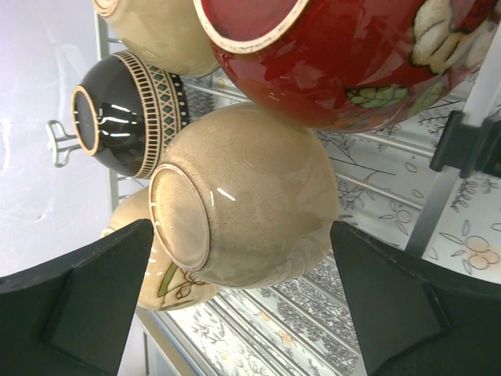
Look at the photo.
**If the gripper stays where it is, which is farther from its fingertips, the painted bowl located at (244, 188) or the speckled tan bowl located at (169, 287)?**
the speckled tan bowl

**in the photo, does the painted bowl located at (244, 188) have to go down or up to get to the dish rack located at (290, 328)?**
down

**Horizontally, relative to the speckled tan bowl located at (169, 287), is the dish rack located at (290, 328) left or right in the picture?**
right

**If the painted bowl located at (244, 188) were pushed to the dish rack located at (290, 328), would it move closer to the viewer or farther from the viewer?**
farther

